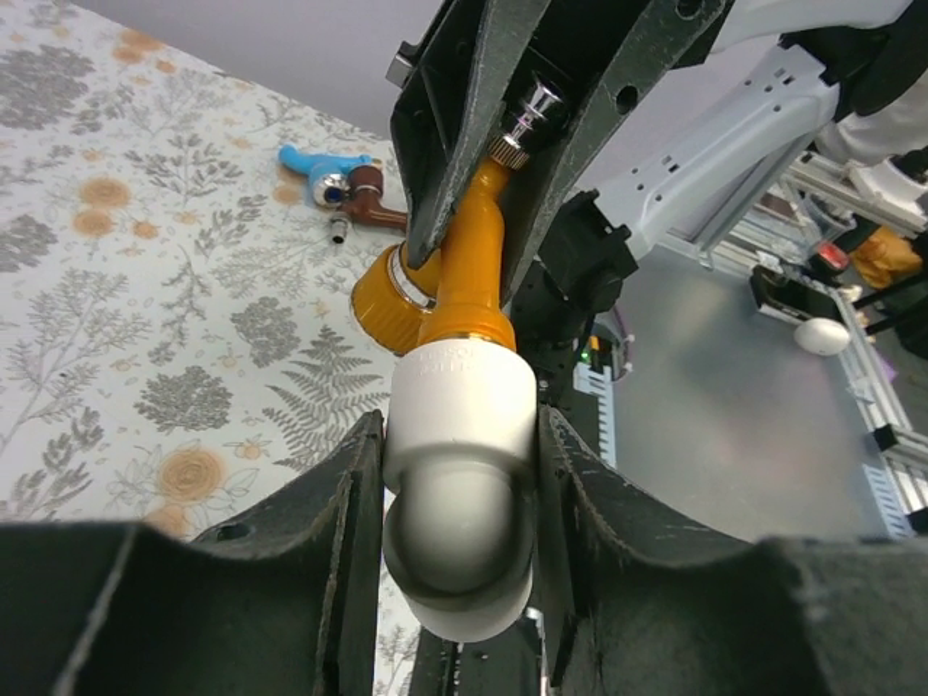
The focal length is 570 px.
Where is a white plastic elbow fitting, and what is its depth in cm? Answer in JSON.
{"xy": [458, 528], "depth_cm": 11.2}
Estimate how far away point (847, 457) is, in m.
0.660
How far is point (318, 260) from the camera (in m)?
0.546
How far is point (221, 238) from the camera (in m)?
0.518
